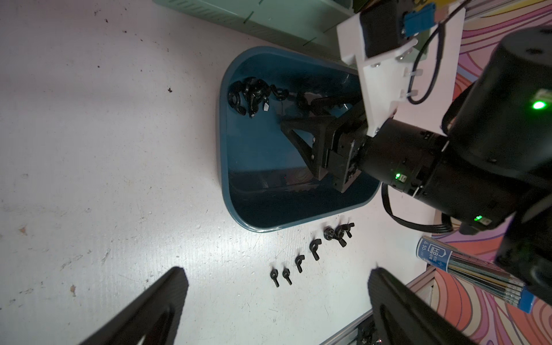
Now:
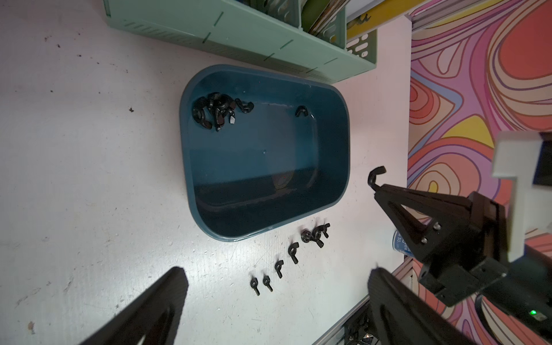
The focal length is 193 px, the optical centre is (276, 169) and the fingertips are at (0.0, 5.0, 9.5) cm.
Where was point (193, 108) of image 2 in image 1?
[229, 92]
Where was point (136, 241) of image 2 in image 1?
[167, 221]
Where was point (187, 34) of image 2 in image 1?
[229, 12]
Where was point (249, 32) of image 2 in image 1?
[294, 12]
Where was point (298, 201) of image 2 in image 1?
[325, 197]
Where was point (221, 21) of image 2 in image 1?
out of view
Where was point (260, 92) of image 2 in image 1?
[296, 79]
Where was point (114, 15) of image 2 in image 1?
out of view
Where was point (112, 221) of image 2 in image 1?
[146, 199]
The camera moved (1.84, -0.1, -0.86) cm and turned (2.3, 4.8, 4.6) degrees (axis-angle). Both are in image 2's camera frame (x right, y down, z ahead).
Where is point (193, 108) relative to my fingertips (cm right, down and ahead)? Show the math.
In image 1: (229, 92)
Lens distortion: small
With the camera's turn undone = (229, 92) rotated by (-2.3, -4.8, -4.6) degrees = (206, 104)
Shift in x = 206 - 193 = 13 px
Pixels from centre = 206 - 276 = -70 px
Depth = (focal length · move right - pixels from centre · move ahead) / shift = (193 · 1.84 - (-70) · (-0.86)) / 13 = (355.12 - 60.2) / 13 = 294.92 / 13 = 22.7 cm
Right of the camera ≈ -9.8 cm
Down from the camera ≈ -6.8 cm
Offset = (right, down, depth) - fingertips = (-9.8, -6.8, 22.7) - (0.0, 5.0, 9.5) = (-9.8, -11.8, 13.2) cm
Would the fingertips close on that exact spot? no
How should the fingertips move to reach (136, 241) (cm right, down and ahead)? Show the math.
In image 1: (167, 221)
Lens distortion: small
With the camera's turn undone = (167, 221) rotated by (-2.3, -4.8, -4.6) degrees = (148, 242)
Shift in x = 148 - 136 = 12 px
Pixels from centre = 148 - 276 = -128 px
Depth = (focal length · move right - pixels from centre · move ahead) / shift = (193 · 1.84 - (-128) · (-0.86)) / 12 = (355.12 - 110.08) / 12 = 245.04 / 12 = 20.4 cm
Right of the camera ≈ -14.9 cm
Down from the camera ≈ 7.1 cm
Offset = (right, down, depth) - fingertips = (-14.9, 7.1, 20.4) - (0.0, 5.0, 9.5) = (-14.9, 2.1, 10.9) cm
Would the fingertips close on that exact spot? no
